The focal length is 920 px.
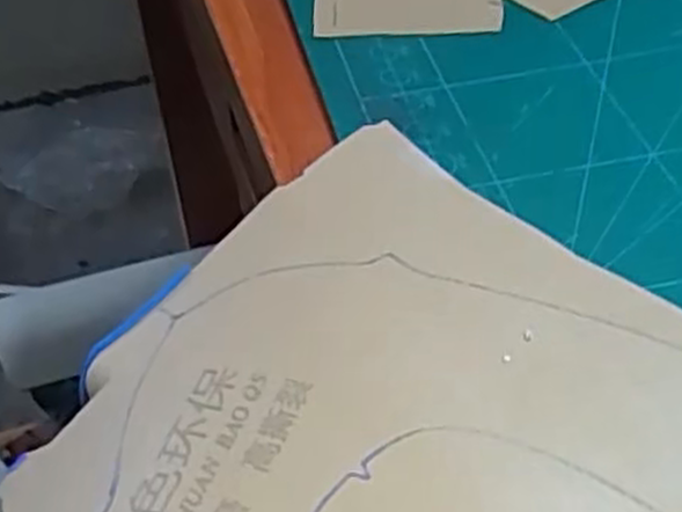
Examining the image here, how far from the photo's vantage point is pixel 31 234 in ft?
4.34

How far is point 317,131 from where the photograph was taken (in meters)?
0.31

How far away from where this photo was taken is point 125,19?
4.360 feet

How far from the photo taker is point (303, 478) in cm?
21.8

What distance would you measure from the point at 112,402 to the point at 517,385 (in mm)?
112

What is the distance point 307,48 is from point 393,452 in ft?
0.55

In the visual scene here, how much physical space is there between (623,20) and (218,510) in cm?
23.4

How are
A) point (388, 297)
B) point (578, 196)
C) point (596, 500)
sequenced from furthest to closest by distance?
point (578, 196) → point (388, 297) → point (596, 500)

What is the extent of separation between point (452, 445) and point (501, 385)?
22 millimetres

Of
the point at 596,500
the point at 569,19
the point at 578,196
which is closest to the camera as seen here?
the point at 596,500

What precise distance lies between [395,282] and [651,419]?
7.4cm

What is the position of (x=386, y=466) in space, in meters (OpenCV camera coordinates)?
(0.011, 0.049, 0.217)

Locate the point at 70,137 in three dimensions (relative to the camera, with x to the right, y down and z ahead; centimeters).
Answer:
(-40.3, -17.6, 136.0)

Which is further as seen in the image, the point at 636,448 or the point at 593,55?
the point at 593,55

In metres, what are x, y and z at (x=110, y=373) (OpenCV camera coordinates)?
(-0.067, 0.034, 0.266)

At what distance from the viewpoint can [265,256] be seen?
27.1 cm

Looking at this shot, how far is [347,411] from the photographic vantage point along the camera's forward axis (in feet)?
0.75

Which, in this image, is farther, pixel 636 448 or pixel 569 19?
pixel 569 19

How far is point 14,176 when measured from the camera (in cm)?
136.5

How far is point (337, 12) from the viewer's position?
347 mm

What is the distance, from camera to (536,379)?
0.23 meters

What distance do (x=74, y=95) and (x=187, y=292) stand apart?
127.3 cm
